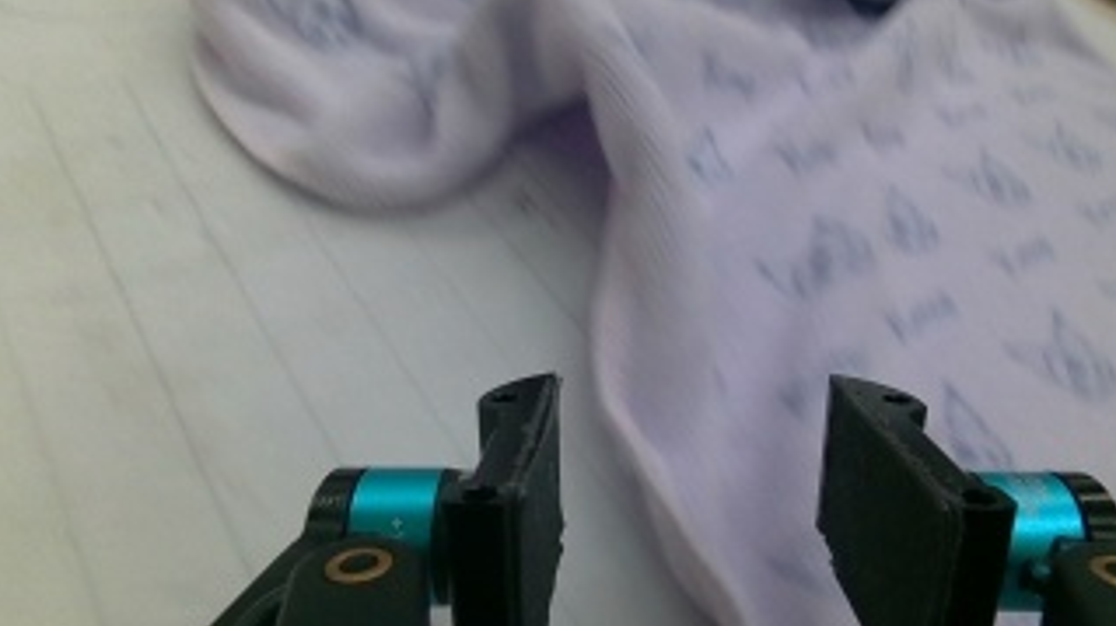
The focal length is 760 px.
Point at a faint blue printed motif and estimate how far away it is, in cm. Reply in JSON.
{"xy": [1065, 358], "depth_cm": 20.1}
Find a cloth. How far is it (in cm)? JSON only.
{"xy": [925, 215], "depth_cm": 23.0}
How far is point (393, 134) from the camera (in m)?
0.198
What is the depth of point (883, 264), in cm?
20.8
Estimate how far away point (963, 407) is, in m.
0.179
